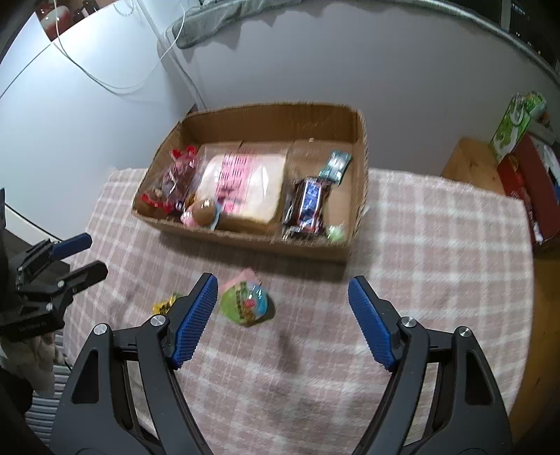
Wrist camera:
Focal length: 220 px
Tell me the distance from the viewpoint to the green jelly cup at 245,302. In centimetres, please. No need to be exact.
19 centimetres.
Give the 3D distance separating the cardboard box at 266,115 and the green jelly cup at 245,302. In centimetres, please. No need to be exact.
22 centimetres.
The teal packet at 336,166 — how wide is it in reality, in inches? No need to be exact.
1 inch.
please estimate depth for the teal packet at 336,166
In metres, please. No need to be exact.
0.24 metres.
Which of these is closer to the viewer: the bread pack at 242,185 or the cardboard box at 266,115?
The bread pack.
